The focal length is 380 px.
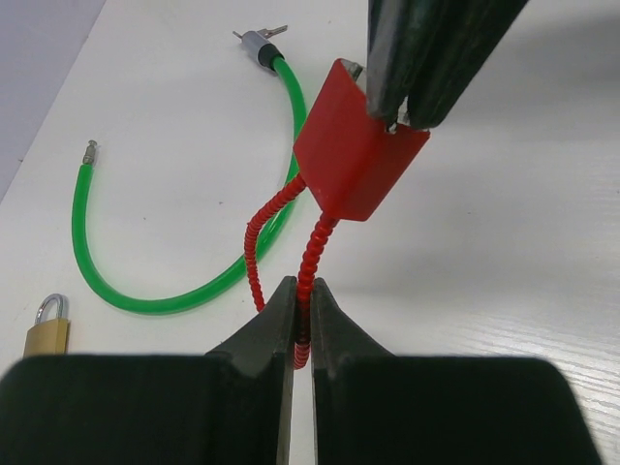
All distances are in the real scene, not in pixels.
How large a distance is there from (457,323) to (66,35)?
2.260ft

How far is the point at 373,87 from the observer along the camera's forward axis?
7.3cm

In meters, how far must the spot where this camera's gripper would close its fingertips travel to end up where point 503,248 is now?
0.136

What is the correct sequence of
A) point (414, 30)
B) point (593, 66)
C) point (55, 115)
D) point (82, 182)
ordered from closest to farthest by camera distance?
point (414, 30), point (593, 66), point (82, 182), point (55, 115)

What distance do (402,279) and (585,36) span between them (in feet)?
0.657

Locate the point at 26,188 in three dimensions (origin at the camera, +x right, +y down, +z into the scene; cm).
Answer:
(-38.9, -6.7, 50.5)

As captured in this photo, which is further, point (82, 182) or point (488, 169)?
point (82, 182)

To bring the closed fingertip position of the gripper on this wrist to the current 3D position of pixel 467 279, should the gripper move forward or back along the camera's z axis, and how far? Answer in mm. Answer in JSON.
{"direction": "forward", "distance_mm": 73}

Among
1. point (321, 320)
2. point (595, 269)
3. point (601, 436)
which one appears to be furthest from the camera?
point (595, 269)

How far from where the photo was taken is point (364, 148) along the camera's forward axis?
0.084m

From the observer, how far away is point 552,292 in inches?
7.92

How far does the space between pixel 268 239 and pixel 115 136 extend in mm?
291

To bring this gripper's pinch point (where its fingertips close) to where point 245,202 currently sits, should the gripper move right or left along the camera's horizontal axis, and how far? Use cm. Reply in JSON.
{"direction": "left", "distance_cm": 5.4}

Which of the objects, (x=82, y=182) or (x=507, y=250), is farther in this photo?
(x=82, y=182)

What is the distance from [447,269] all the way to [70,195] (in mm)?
441

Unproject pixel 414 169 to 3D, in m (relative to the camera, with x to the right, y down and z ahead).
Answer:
(0.071, -0.048, 0.263)

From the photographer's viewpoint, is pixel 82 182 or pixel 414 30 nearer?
pixel 414 30

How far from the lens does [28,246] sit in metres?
0.450

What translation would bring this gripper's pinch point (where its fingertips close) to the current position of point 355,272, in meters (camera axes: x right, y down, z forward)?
(0.032, 0.005, 0.106)

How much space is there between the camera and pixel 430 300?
0.744 feet

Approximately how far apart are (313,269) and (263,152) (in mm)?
236

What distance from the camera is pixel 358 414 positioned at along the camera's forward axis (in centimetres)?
3.3

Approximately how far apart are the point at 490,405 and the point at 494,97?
0.897 feet

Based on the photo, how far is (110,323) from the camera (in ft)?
1.118

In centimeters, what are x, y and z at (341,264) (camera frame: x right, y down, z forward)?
(2.0, 1.9, 26.1)

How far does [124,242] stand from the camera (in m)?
0.373

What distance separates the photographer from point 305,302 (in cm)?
12.3
